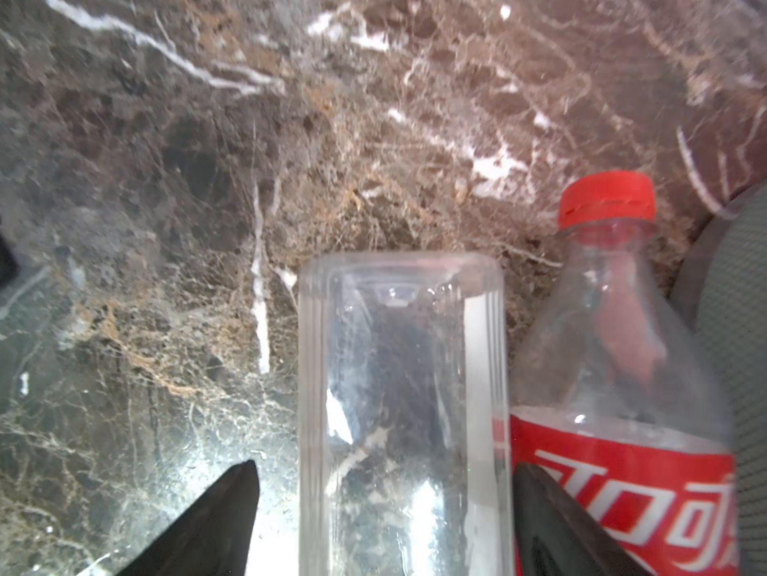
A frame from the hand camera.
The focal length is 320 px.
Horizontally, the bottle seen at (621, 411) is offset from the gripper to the right.
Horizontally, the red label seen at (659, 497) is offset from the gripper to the right.
